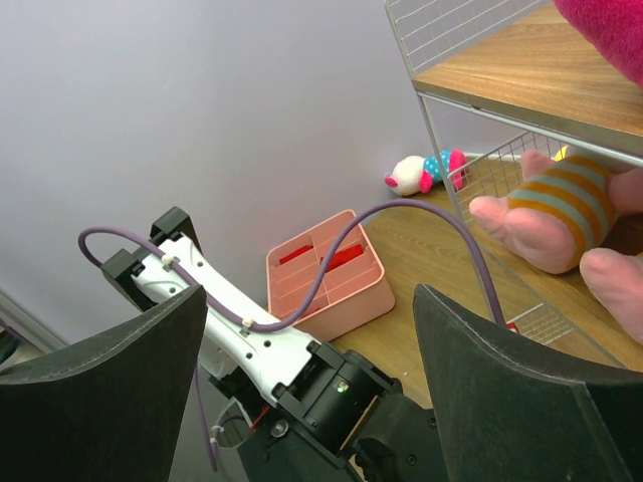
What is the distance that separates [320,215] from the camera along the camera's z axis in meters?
1.003

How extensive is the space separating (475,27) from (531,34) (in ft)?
0.192

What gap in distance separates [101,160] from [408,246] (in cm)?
64.0

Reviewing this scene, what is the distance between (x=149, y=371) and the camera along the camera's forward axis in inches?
4.02

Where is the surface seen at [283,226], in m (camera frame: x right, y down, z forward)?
(-0.098, -0.041, 0.961)

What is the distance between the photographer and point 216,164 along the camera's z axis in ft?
2.776

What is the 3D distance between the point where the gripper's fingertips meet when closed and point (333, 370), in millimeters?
207

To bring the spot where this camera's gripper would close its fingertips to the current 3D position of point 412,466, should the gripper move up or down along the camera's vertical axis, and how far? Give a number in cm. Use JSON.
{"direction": "down", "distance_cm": 12.1}

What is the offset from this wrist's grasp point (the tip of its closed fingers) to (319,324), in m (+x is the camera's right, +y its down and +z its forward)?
(-0.001, 0.128, 0.566)

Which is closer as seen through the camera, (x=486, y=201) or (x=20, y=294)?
(x=486, y=201)

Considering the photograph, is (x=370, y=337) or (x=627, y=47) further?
(x=370, y=337)

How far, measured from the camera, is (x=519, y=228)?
0.287 meters

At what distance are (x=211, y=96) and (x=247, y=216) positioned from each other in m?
0.266

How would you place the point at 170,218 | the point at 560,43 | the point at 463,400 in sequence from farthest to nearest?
1. the point at 170,218
2. the point at 560,43
3. the point at 463,400

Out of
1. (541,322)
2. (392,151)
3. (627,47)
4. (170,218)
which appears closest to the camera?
(627,47)

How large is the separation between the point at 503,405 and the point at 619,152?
0.457ft

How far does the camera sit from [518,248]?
31.4cm

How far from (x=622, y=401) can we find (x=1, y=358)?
8.907ft

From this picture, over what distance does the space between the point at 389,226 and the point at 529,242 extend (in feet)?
2.206

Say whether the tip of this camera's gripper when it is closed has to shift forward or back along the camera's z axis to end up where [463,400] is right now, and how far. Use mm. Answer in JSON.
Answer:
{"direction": "back", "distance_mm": 50}

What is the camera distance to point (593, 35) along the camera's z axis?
153 millimetres

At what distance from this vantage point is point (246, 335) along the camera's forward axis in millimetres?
347

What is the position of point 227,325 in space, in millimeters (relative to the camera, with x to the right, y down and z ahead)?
(-86, 73, 350)

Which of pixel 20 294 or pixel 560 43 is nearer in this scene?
pixel 560 43

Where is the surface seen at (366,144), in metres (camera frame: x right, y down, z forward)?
(0.108, -0.254, 1.011)

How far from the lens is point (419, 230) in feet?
2.907

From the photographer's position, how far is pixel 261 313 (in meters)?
0.356
